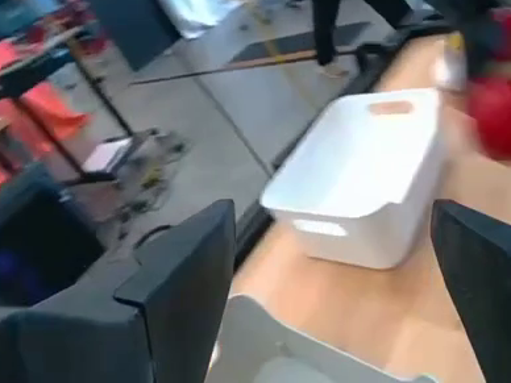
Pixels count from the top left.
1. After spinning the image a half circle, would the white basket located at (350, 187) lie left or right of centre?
left
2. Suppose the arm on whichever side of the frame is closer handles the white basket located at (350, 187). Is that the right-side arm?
yes
